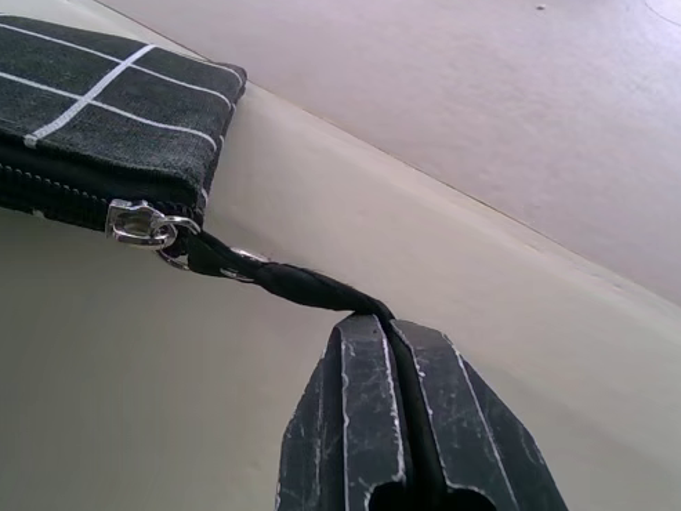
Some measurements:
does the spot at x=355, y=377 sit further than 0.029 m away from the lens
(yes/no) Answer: yes
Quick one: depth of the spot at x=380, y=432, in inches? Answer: 2.4 in
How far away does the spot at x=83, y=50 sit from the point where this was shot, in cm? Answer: 16.0 cm
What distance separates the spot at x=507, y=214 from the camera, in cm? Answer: 21.1 cm
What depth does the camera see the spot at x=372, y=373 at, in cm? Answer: 7.0 cm
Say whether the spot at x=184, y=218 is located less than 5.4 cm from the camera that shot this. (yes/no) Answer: no
